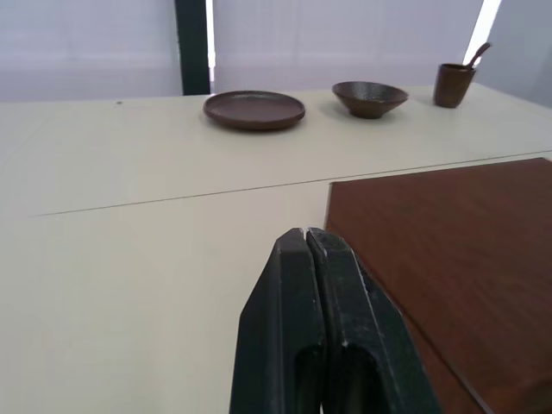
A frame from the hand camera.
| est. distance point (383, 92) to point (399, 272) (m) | 0.589 |
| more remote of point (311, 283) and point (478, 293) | point (478, 293) |
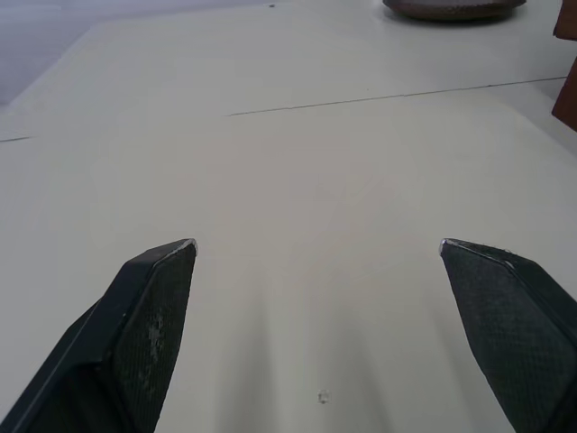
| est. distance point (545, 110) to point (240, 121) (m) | 0.247 |
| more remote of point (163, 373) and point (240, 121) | point (240, 121) |
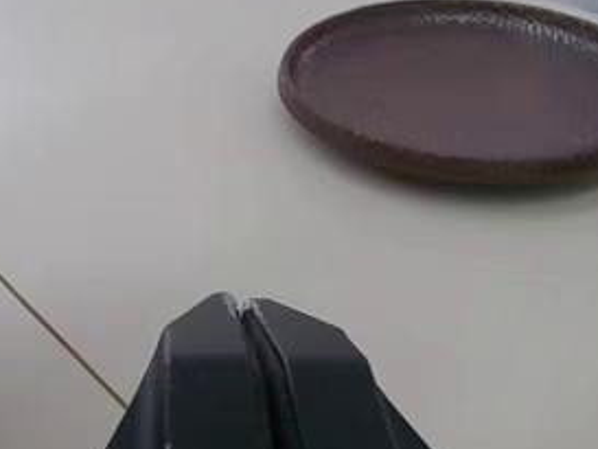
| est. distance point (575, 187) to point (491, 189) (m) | 0.032 |
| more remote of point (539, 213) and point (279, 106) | point (279, 106) |
